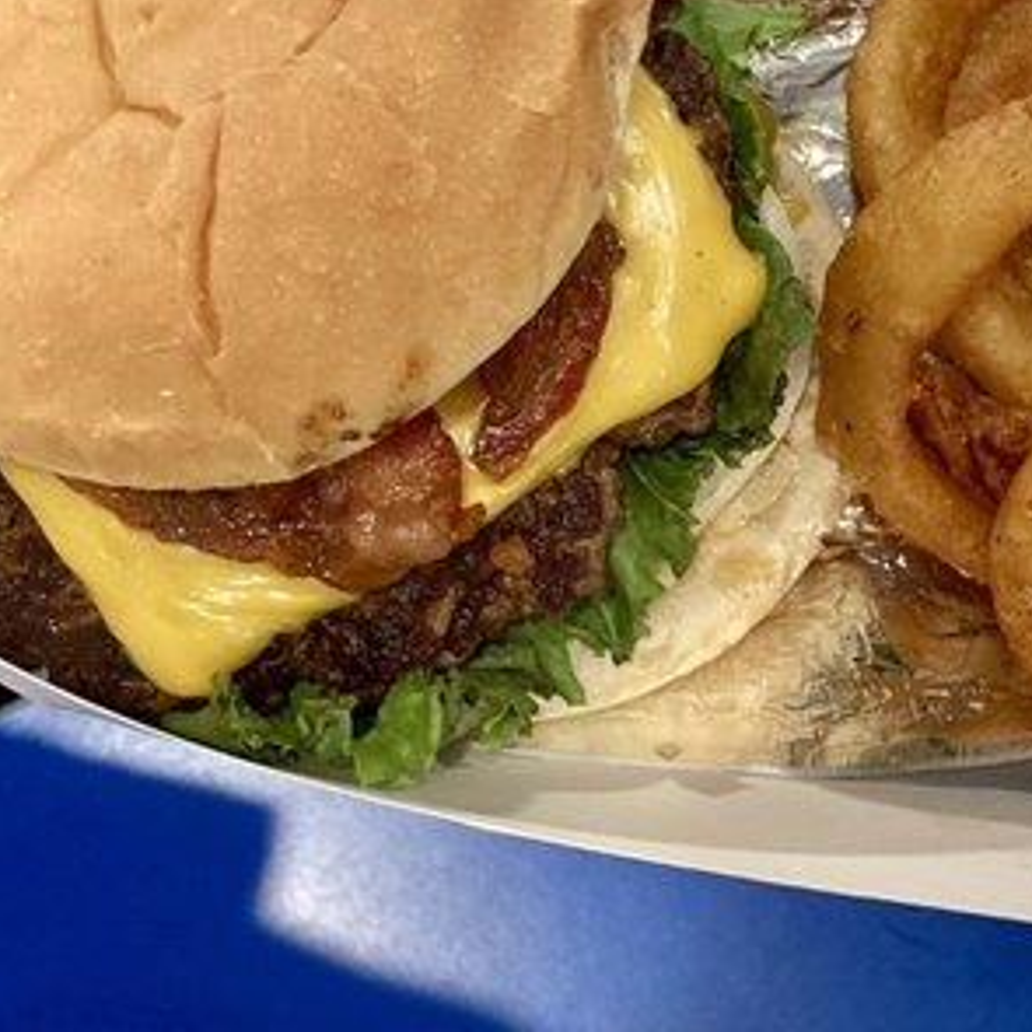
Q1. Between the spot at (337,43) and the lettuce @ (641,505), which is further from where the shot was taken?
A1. lettuce @ (641,505)

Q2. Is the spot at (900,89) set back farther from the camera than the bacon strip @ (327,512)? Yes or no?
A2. Yes.

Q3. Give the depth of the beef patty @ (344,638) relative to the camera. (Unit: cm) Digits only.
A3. 38.4

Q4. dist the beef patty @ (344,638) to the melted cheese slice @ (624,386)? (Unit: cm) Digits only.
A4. 5.1

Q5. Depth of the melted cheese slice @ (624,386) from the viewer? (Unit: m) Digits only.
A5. 0.375

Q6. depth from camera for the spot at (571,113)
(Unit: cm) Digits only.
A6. 35.3

